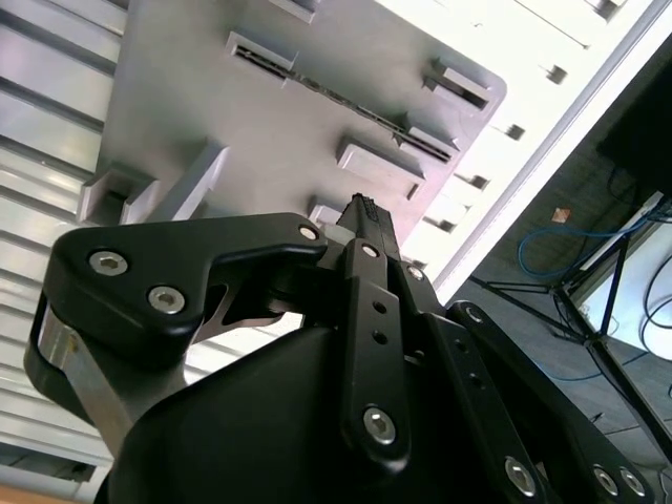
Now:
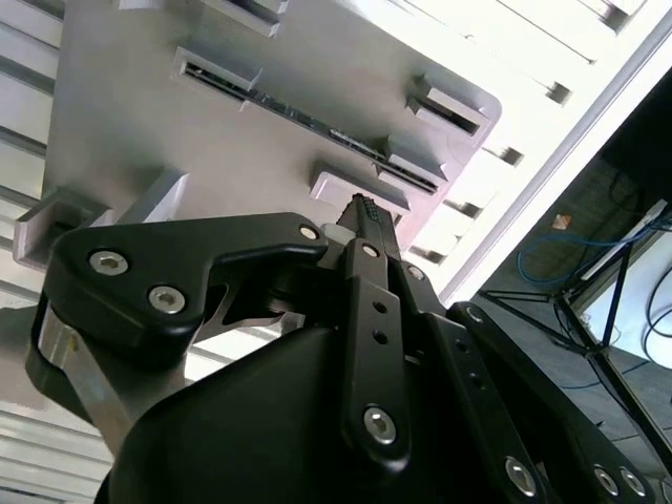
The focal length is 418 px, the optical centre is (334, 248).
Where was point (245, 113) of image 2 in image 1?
[284, 91]
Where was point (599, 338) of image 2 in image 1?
[597, 327]
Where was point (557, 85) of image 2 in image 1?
[555, 68]
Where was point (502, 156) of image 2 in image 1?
[507, 133]
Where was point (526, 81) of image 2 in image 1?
[528, 64]
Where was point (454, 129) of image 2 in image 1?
[465, 105]
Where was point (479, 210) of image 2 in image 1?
[486, 182]
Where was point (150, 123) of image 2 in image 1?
[198, 101]
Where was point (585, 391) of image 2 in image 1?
[584, 382]
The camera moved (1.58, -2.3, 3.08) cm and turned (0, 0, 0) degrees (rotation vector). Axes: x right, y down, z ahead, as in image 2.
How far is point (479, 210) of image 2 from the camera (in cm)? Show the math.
Match in image 1: (486, 182)
Lens distortion: small
Corrected for the turn = (486, 182) rotated by (0, 0, 0) degrees = (486, 182)
Shift in y = 182 - 210 = -28 px
Pixels from centre = 182 - 248 = -66 px
Depth = (focal length * move down - pixels from centre * move ahead) / shift = (418 * (-2.3) - (-66) * 3.08) / (-28) = (-961.4 - (-203.28)) / (-28) = -758.12 / (-28) = 27.1 cm
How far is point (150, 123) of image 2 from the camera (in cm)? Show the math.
Match in image 1: (198, 101)
Lens distortion: small
Corrected for the turn = (198, 101) rotated by (0, 0, 0) degrees = (198, 101)
Shift in x = 198 - 150 = 48 px
Pixels from centre = 198 - 334 = -136 px
Depth = (focal length * move right - pixels from centre * move ahead) / shift = (418 * 1.58 - (-136) * 3.08) / 48 = (660.44 - (-418.88)) / 48 = 1079.32 / 48 = 22.5 cm
